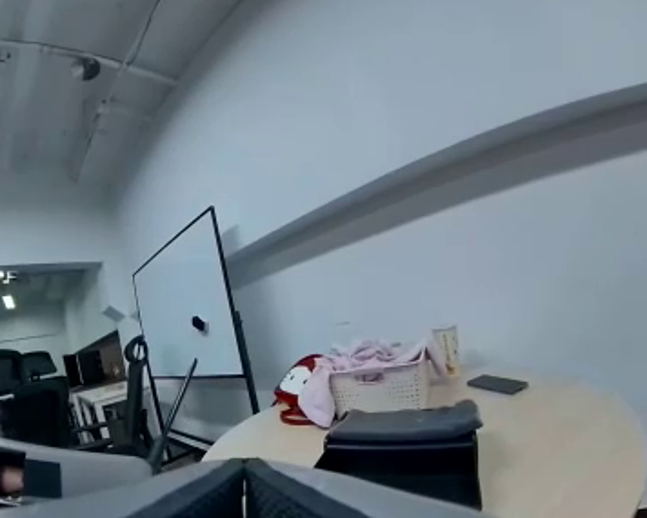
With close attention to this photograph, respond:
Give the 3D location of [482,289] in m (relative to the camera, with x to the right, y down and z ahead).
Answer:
(0.552, 0.085, 0.943)

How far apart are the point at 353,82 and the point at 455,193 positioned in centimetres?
57.0

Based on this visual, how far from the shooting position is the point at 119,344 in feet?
8.669

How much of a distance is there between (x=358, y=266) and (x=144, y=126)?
2287mm

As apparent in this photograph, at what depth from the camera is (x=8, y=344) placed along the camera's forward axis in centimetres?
253.3

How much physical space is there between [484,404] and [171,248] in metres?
1.654

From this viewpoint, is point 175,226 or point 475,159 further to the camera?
point 175,226

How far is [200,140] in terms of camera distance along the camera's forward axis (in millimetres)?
1620

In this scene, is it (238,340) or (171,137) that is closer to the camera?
(238,340)

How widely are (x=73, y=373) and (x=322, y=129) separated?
3845 millimetres

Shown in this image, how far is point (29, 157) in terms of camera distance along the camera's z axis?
71.82 inches

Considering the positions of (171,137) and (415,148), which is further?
(171,137)

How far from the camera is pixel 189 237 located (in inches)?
55.56

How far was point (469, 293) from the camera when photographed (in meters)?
0.967

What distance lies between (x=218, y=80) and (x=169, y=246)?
1.079 metres

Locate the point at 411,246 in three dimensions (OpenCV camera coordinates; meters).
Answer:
(0.335, -0.053, 1.093)

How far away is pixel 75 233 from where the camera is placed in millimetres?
2083

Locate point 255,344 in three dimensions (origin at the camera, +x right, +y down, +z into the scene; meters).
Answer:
(-0.380, 0.485, 1.486)

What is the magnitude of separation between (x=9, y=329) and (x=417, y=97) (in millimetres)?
6055

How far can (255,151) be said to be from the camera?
1.361m

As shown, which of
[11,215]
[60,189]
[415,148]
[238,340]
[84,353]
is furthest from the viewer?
[84,353]

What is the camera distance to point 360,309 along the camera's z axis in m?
1.182

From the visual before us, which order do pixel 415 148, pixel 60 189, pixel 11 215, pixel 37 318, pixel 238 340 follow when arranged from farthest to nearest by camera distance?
pixel 37 318, pixel 60 189, pixel 11 215, pixel 238 340, pixel 415 148
